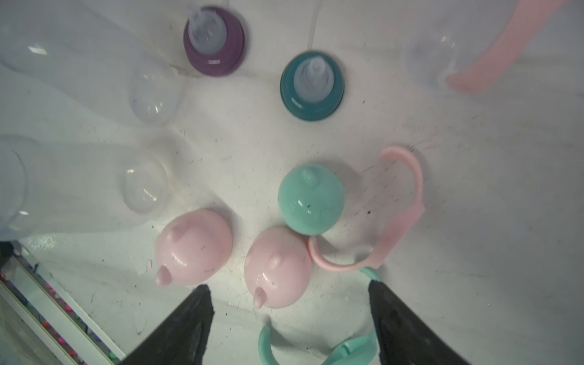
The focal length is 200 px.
forward TCP travel left to the pink dome cap	6.4 cm
L/R of the pink dome cap w.r.t. gripper	Left
